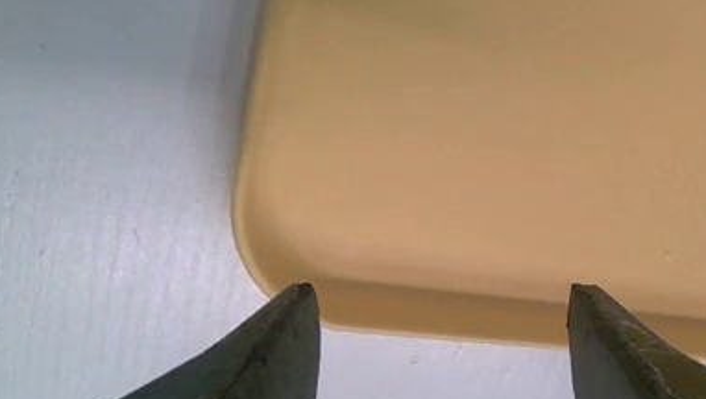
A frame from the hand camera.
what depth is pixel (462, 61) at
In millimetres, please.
198 millimetres, roughly.
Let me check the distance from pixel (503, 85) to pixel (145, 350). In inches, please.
About 4.5 inches.
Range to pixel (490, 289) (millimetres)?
Somewhere near 226 millimetres.
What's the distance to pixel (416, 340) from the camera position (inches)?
Maybe 9.0 inches.
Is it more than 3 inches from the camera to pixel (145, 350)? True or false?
True
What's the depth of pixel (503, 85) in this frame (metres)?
The camera is 0.203 metres from pixel (503, 85).
